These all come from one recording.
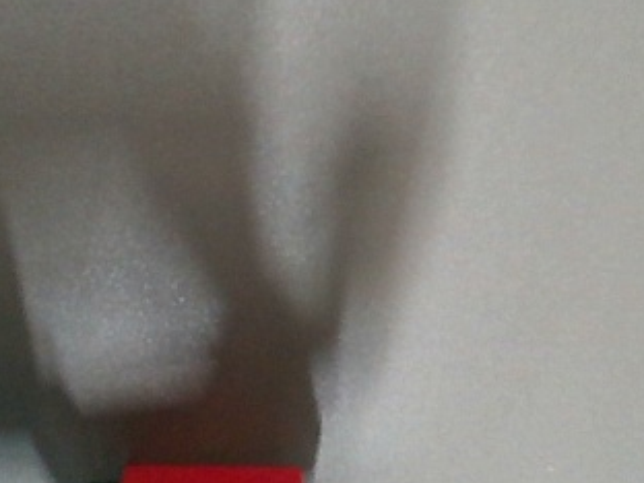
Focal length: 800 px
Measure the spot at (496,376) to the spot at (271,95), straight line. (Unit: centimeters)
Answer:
About 7.5 cm.
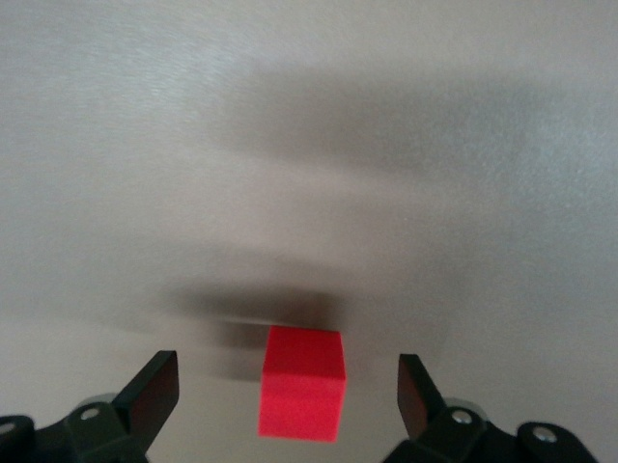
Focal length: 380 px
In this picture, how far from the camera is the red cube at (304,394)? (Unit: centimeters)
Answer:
About 15.1 cm.
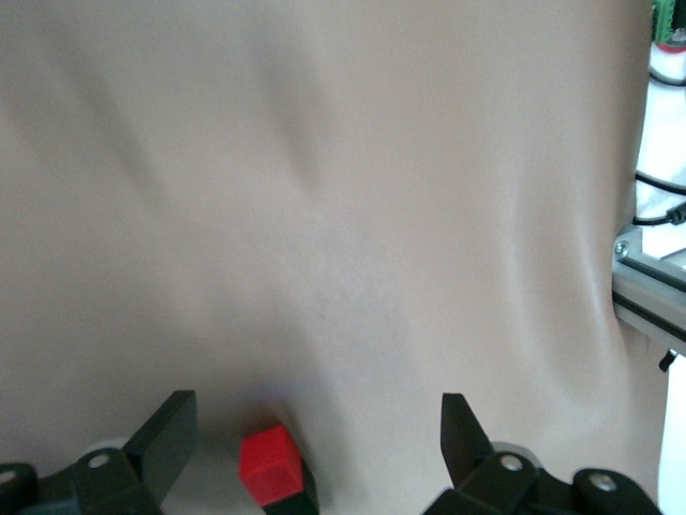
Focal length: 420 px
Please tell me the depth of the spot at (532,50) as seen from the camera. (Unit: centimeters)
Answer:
About 24.6 cm.
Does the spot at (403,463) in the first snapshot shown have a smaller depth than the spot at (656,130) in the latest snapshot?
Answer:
Yes.
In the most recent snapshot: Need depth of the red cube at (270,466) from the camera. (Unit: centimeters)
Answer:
About 28.8 cm.
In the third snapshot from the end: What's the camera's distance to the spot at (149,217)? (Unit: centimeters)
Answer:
About 13.0 cm.
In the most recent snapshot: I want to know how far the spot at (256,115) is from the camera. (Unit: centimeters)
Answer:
About 22.9 cm.
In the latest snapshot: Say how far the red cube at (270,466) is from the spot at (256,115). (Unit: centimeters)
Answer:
About 23.1 cm.
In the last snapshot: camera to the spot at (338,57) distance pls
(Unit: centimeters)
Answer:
About 22.7 cm.
